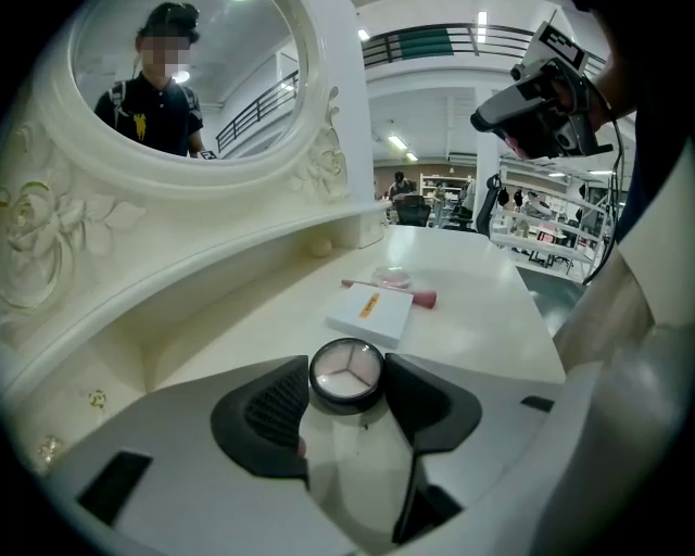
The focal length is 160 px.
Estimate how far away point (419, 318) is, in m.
0.154
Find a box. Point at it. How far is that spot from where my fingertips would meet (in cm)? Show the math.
Where the fingertips would meet: pixel (356, 349), depth ≈ 11.0 cm
Box: pixel (373, 315), depth ≈ 14.8 cm
Ahead = object depth - fingertip depth = 14.8 - 11.0 = 3.8 cm
Right of the fingertips ≈ 1.8 cm
Down from the fingertips ≈ -1.5 cm
Straight-line distance = √(ahead² + right² + down²) = √(3.8² + 1.8² + (-1.5)²) = 4.5 cm
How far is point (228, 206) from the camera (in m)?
0.198
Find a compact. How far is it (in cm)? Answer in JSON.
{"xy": [345, 371], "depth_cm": 8.7}
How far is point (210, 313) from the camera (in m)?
0.177
